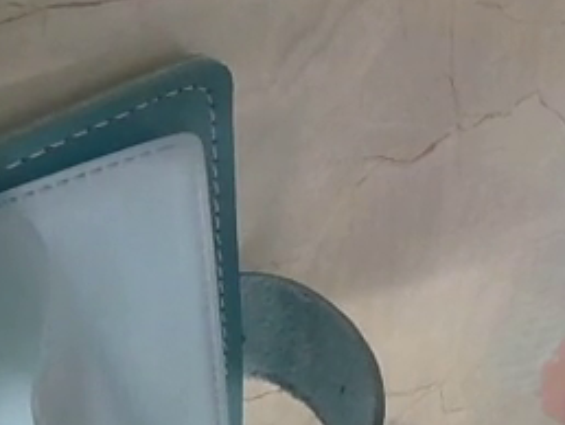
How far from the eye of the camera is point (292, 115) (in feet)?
0.457

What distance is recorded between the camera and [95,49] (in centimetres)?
10.4

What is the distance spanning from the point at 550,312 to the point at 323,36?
0.191 meters

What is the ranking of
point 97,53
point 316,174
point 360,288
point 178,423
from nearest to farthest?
point 97,53 → point 178,423 → point 316,174 → point 360,288

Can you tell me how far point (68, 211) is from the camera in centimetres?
10.1

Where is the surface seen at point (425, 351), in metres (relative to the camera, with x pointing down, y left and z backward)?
(0.036, -0.037, -0.223)

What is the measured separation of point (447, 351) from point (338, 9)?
0.416ft

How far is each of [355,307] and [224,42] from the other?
0.080 m

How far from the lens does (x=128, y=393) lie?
0.118 m

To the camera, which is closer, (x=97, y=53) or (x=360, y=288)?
(x=97, y=53)

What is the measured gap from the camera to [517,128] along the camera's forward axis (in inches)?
8.23

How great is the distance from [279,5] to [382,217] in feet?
0.204

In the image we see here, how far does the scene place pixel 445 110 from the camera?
17.7 cm

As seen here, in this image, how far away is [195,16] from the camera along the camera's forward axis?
0.375 feet

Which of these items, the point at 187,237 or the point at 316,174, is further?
the point at 316,174

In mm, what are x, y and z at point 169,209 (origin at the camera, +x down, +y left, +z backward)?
(0, 14, -112)

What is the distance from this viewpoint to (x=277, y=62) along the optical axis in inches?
5.15

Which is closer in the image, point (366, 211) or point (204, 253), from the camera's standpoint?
point (204, 253)

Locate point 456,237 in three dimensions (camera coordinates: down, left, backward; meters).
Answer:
(0.006, -0.042, -0.208)

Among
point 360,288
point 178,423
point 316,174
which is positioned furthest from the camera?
point 360,288

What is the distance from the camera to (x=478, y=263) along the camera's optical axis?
8.90 inches

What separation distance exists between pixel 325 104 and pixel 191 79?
3.5 cm
